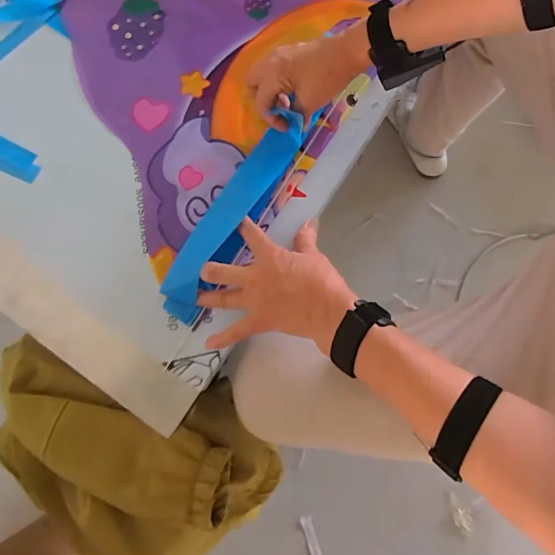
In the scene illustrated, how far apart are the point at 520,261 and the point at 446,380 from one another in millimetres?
654

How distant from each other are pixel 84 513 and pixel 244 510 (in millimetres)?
181

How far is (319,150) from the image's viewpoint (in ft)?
1.615

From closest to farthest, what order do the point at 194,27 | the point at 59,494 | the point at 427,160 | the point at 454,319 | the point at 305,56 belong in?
the point at 305,56
the point at 454,319
the point at 194,27
the point at 59,494
the point at 427,160

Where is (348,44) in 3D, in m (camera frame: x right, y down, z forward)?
(0.067, -0.220, 0.373)

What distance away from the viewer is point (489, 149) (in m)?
0.898

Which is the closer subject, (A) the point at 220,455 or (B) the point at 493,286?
(A) the point at 220,455

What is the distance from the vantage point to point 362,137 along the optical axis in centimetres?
50.7

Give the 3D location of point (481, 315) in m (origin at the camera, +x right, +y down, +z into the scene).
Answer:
(0.205, 0.036, 0.428)

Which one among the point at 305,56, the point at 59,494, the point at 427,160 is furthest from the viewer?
the point at 427,160

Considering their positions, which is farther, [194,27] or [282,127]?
[194,27]

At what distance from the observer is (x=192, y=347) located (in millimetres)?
498

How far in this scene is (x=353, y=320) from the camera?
374mm

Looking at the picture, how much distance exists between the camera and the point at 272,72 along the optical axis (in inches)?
16.12

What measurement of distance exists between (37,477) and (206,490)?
0.685 feet

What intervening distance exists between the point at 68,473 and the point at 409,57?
0.557 metres

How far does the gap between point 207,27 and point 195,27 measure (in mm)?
15

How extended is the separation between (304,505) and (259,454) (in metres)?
0.414

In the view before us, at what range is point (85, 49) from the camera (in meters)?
0.543

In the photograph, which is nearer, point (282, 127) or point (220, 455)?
point (282, 127)

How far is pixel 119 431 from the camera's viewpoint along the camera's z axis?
1.875 feet

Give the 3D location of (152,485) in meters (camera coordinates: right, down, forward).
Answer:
(-0.127, 0.213, 0.550)

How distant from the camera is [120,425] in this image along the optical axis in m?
0.573
